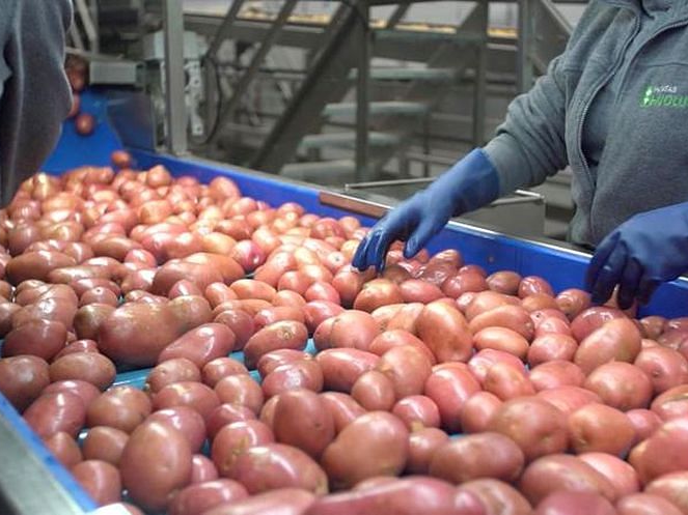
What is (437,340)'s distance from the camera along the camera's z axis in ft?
4.15

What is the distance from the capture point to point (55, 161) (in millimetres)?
3103

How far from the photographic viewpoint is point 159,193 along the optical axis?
2.51m

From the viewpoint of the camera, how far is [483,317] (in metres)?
1.36

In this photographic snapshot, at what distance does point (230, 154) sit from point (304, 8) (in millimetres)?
2624

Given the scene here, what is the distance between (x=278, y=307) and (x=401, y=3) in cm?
295

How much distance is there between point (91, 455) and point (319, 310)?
56cm

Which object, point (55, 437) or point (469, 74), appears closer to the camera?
point (55, 437)

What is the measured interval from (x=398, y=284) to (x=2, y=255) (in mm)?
879

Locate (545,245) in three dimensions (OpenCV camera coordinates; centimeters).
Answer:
(38, -2, 166)

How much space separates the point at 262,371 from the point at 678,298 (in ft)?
2.28

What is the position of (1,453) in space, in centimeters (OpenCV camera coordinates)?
(-34, 19, 84)

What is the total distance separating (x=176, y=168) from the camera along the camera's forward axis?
9.53ft

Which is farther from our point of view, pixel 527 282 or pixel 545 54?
pixel 545 54

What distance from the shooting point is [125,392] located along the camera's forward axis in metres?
1.07

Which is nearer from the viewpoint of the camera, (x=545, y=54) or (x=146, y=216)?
(x=146, y=216)

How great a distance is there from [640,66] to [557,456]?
0.96 meters

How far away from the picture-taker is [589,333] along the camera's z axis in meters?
1.32

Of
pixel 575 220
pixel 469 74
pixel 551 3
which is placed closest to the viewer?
pixel 575 220

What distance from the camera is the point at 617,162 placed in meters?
1.60

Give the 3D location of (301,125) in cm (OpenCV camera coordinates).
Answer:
(-24, -75, 491)

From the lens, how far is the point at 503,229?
1.79 m

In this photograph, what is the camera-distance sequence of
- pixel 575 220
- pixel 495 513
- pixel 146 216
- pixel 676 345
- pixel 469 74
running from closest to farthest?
pixel 495 513 → pixel 676 345 → pixel 575 220 → pixel 146 216 → pixel 469 74
